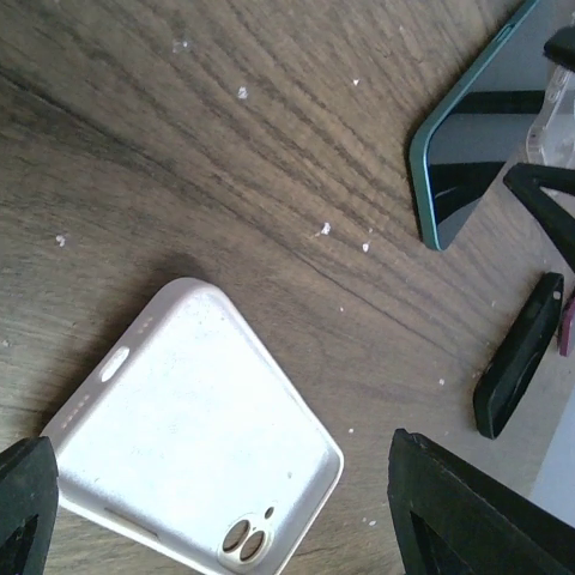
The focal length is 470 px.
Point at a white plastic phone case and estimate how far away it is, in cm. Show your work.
Position in the image: (192, 449)
Opposite edges: (130, 537), (276, 363)
Size in pixels = sqrt((276 - 130)**2 + (537 - 363)**2) = 227 px
Real size ~ 7.9 cm
Distance = focal length * real size / size in pixels = 470 * 7.9 / 227 = 16.4 cm
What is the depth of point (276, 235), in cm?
17.3
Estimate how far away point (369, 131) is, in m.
0.194
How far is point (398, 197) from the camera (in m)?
0.222
